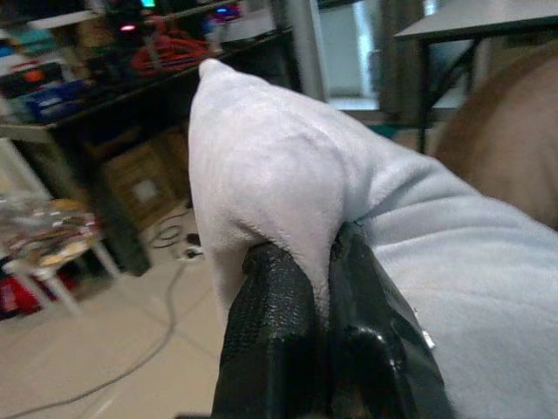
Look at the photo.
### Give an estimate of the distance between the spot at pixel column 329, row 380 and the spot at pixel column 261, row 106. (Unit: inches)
3.5

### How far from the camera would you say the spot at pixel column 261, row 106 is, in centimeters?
12.2

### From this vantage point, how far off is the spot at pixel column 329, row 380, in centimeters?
6.3

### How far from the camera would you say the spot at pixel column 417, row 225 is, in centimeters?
10.8

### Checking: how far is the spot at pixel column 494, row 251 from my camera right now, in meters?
0.096

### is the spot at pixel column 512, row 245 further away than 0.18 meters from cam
no

